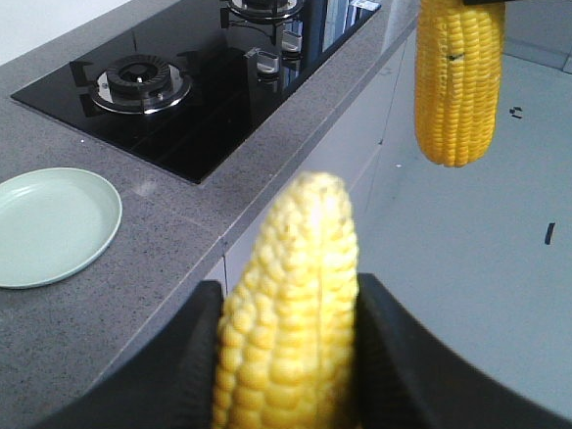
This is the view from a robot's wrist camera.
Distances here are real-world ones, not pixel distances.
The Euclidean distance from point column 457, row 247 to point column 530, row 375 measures 45.4 centimeters.
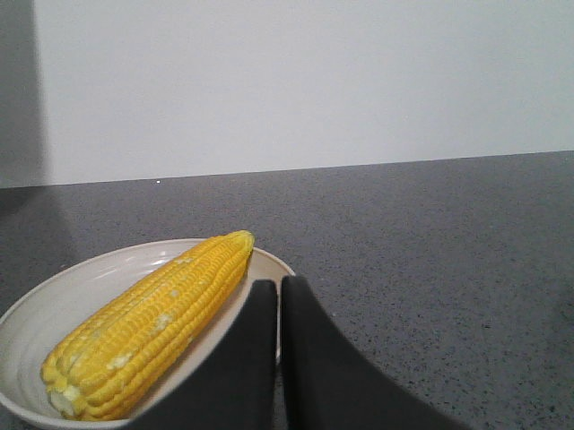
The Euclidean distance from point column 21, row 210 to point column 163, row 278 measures 36.6 centimeters.
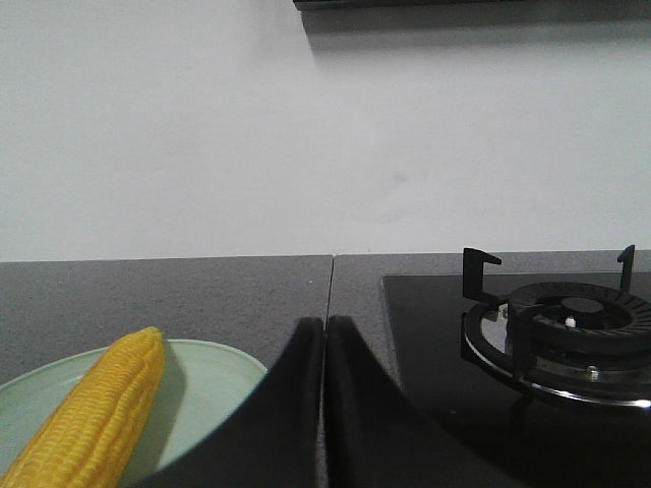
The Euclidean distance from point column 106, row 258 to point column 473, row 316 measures 48.7 centimeters.
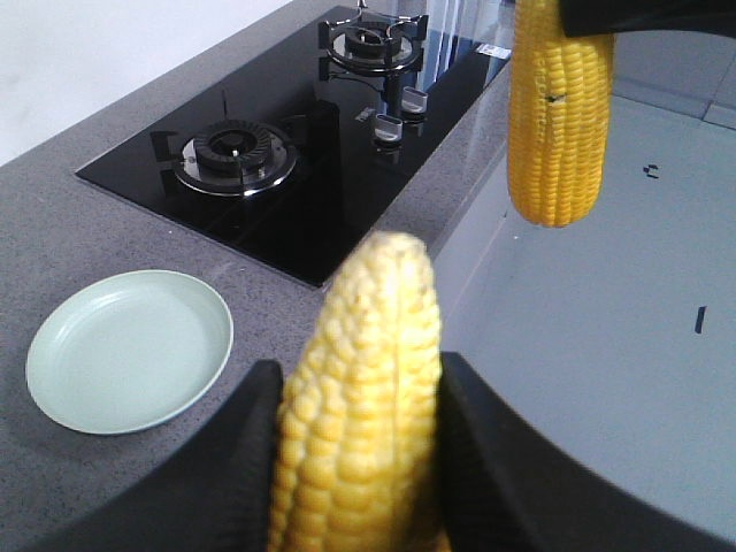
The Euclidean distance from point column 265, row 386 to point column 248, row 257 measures 58.9 centimeters.
